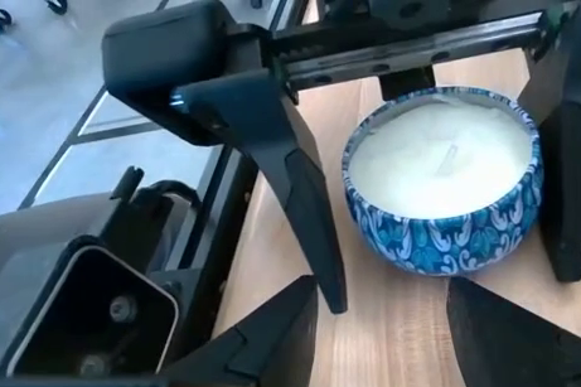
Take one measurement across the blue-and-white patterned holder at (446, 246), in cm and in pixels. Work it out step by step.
True size ≈ 5.7 cm
Opposite edges: (345, 195), (542, 167)
Size in the image = √((542 - 345)² + (195 - 167)²) = 199 px
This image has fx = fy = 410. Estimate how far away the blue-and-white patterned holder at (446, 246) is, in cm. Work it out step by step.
Depth = focal length × true size / size in the image = 410 × 5.7 / 199 = 11.7 cm
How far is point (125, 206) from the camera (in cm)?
14.2
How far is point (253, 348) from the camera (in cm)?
6.7
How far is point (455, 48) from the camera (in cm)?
13.6
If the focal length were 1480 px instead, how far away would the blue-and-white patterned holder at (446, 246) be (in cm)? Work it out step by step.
Depth = focal length × true size / size in the image = 1480 × 5.7 / 199 = 42.4 cm
